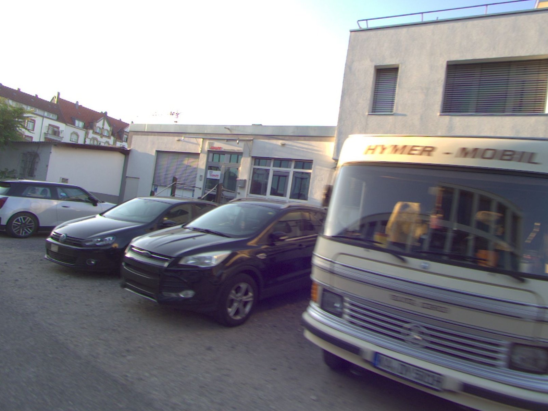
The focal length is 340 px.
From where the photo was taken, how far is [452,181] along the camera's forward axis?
2.87 m

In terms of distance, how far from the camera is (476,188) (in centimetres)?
292

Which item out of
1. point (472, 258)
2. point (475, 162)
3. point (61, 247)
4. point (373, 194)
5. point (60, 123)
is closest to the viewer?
point (472, 258)

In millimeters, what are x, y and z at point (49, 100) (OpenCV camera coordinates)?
(-50659, -22843, 80732)

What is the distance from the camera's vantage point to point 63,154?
637 inches

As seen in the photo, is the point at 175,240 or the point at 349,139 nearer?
the point at 349,139

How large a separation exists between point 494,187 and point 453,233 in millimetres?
3946

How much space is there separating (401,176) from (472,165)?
616mm

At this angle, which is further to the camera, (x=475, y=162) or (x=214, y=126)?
(x=214, y=126)

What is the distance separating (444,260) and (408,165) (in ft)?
2.74

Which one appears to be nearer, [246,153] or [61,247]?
[61,247]

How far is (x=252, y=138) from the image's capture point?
14828 millimetres

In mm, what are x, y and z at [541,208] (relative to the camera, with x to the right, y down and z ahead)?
(3041, 25, 3648)

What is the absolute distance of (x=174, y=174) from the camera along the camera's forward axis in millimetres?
17096

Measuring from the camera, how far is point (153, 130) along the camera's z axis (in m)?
18.0

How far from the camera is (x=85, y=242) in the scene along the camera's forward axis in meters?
5.89

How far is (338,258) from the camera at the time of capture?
9.68 feet

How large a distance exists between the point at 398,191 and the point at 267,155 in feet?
34.0

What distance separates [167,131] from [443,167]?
16.5m

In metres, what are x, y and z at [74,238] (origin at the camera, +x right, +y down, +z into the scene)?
(-3.37, 0.54, 5.96)

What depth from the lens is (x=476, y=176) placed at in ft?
9.03

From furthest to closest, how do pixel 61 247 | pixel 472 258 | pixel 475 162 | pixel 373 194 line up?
pixel 61 247, pixel 373 194, pixel 475 162, pixel 472 258

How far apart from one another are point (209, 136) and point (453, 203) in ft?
34.7
